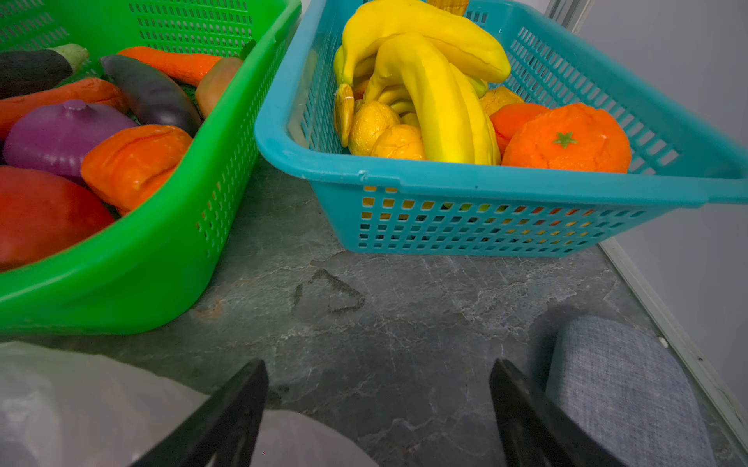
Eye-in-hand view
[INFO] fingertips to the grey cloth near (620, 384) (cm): 13.7
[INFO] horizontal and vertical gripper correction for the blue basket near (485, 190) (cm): 4.4 right, 5.3 up
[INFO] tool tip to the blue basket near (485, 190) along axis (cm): 3.5
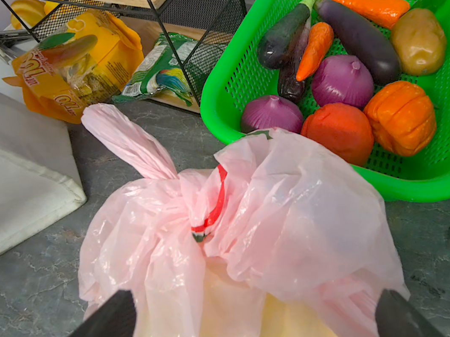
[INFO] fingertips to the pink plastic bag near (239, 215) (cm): 6.2
